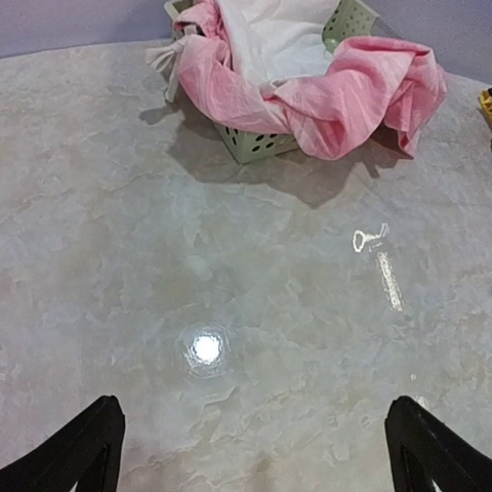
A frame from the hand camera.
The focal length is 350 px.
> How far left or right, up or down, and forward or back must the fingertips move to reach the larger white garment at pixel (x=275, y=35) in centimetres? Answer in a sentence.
You'd move 2.6 cm right, 16.0 cm up and 40.5 cm forward.
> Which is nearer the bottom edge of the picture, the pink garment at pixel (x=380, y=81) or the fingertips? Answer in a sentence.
The fingertips are nearer the bottom of the picture than the pink garment at pixel (x=380, y=81).
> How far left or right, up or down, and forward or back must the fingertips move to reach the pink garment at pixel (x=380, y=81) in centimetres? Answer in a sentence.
Move 10.4 cm right, 9.9 cm up and 22.6 cm forward.
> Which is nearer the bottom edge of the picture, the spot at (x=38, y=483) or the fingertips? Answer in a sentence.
The spot at (x=38, y=483) is nearer the bottom of the picture than the fingertips.
